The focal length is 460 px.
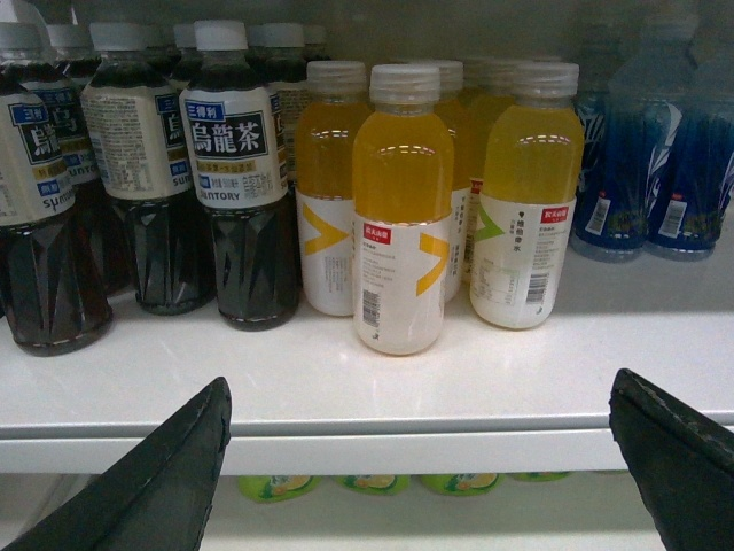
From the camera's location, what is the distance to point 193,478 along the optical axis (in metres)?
0.081

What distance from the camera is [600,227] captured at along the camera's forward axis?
0.470 meters

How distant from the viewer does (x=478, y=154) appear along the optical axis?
1.096ft

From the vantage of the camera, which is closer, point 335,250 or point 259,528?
point 335,250

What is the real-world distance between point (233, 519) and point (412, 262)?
36.5 cm

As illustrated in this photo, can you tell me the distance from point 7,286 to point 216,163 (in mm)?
164

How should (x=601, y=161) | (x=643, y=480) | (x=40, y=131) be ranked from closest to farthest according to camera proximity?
(x=643, y=480), (x=40, y=131), (x=601, y=161)

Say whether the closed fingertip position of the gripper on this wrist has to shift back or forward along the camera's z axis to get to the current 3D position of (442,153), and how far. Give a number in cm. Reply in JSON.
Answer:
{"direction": "forward", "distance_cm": 16.7}

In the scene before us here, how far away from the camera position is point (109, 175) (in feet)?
1.039

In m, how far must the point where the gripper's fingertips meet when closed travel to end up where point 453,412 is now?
0.192

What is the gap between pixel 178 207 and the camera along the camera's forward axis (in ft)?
1.102

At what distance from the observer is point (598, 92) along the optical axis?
1.502 feet

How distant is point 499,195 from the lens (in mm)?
313

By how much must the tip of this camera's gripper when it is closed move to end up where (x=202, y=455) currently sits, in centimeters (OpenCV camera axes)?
(-4.1, 0.9, -1.7)

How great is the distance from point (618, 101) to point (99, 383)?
0.510 meters

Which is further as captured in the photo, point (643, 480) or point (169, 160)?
point (169, 160)

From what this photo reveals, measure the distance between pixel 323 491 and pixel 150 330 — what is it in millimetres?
284

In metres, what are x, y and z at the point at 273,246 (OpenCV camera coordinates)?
(-0.074, -0.029, 0.329)

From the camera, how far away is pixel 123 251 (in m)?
0.375

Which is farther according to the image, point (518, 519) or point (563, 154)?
point (518, 519)

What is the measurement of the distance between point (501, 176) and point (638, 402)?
0.793ft

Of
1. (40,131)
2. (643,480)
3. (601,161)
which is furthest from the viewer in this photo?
(601,161)

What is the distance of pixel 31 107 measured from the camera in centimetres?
27.1

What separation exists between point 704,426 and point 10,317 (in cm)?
38.9

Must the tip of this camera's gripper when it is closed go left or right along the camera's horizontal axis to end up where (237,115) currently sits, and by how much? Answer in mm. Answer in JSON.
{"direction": "left", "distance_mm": 94}

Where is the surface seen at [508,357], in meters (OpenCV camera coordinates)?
(0.095, 0.051, 0.325)

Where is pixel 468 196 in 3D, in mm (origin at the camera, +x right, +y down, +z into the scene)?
(66, -63, 324)
